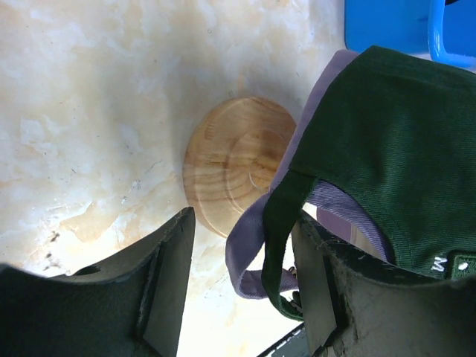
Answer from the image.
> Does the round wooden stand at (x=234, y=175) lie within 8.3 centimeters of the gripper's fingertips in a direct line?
No.
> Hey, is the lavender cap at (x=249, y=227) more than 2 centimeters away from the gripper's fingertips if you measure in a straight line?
No.
